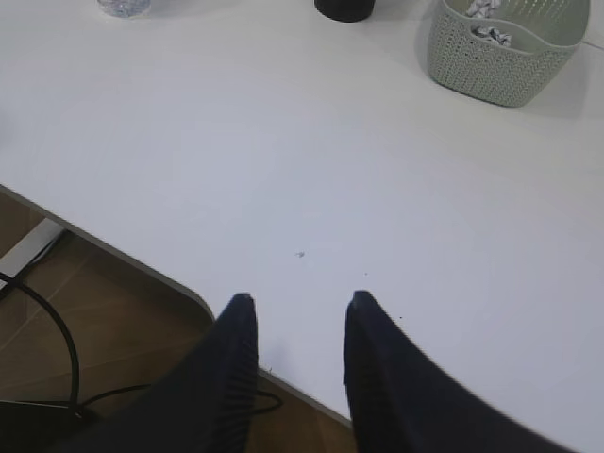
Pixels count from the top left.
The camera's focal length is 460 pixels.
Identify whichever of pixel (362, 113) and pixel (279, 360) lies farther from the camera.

Pixel (362, 113)

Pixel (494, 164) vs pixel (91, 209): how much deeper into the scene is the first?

Approx. 7.8 cm

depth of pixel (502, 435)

Approx. 6.2 cm

